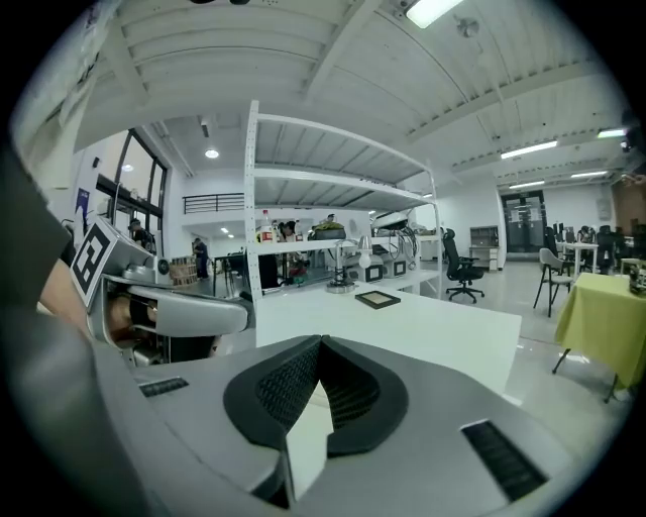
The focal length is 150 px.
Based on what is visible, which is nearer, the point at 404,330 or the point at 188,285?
the point at 404,330

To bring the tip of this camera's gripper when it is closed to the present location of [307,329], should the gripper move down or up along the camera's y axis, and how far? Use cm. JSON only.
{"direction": "down", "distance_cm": 14.5}

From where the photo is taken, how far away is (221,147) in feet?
13.608

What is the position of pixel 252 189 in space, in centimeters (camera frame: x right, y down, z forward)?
(-36.8, -36.2, 71.8)

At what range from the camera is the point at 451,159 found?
2545 mm

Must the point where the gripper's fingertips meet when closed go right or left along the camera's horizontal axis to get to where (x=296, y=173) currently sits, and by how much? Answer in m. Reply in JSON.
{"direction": "left", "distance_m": 0.150}

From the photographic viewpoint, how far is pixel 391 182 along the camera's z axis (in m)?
1.923

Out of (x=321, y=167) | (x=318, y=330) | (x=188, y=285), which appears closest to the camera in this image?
(x=318, y=330)

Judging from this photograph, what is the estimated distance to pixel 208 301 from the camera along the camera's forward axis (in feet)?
0.338

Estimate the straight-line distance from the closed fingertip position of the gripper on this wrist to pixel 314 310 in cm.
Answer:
44.8

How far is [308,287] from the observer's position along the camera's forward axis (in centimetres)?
126.6

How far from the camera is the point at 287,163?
1324mm

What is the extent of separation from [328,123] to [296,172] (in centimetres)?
166.7

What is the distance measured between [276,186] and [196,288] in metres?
4.131

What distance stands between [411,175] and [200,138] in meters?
6.103

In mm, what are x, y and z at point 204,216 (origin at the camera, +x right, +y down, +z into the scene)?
(-4899, -1724, 5245)

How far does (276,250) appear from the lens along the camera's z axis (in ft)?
2.552

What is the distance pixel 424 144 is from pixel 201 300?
374.8 cm

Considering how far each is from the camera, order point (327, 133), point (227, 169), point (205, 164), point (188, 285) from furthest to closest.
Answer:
point (227, 169)
point (205, 164)
point (188, 285)
point (327, 133)

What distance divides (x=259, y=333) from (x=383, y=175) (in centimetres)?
203.1

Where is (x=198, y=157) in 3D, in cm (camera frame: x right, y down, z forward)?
(-479.3, -389.7, 422.1)

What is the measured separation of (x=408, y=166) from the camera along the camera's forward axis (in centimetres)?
143.2

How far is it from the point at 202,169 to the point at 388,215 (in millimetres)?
7744

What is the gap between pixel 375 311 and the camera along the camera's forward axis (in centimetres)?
47.1

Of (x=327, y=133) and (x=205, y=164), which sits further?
(x=205, y=164)

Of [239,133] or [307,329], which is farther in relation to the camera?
[239,133]

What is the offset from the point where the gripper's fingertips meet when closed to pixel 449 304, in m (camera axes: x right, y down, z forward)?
(0.438, 0.104, 0.313)
